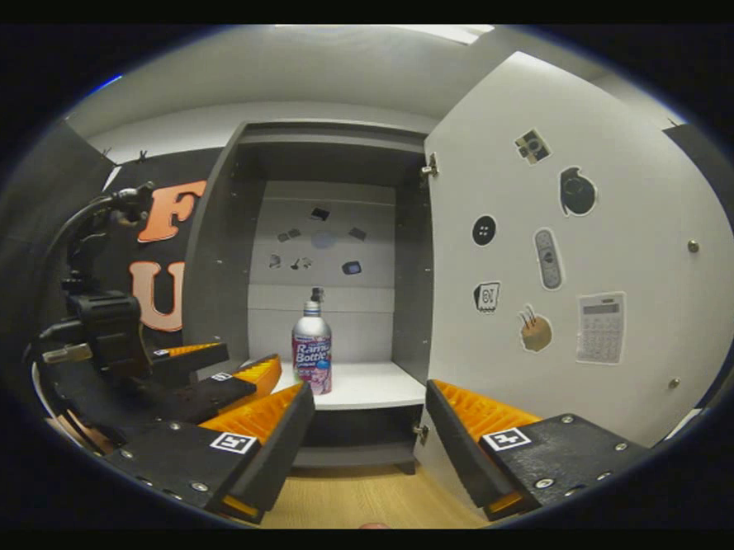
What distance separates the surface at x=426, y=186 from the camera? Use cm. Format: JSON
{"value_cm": 46.6}
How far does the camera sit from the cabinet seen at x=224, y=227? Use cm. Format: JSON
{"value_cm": 40.8}
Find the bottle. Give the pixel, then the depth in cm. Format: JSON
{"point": [312, 351], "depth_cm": 39.3}
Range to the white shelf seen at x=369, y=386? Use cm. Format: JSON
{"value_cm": 46.4}
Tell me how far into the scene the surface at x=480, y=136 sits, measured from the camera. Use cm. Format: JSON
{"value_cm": 26.7}
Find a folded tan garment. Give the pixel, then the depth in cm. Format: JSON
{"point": null, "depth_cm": null}
